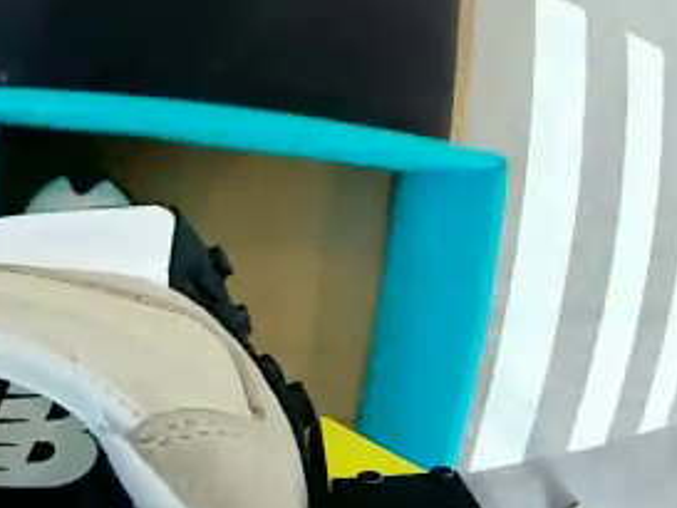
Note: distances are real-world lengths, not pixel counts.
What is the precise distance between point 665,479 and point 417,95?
8.336 ft

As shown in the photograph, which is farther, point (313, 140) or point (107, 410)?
point (313, 140)

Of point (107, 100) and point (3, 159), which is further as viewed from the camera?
point (3, 159)

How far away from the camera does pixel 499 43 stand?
1.313 m

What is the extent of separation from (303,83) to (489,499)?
161.9 centimetres

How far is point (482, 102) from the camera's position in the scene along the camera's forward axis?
1.319 meters

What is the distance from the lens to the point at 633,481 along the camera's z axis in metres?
1.887

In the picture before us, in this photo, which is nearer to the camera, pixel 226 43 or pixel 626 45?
pixel 226 43

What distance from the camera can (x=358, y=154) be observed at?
313 mm

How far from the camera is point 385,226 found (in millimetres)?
399

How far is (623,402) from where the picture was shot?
173.3 centimetres

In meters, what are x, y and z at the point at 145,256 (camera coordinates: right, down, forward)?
(-0.042, 0.001, 0.109)

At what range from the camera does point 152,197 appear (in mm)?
342

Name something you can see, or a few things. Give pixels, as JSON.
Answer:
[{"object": "shoe", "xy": [78, 338]}]

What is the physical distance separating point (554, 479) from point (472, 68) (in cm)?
142.7

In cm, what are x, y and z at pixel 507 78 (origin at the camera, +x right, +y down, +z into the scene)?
(47.5, -47.8, 133.6)

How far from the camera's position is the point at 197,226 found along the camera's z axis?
356 mm

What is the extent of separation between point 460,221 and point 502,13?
1.250 metres
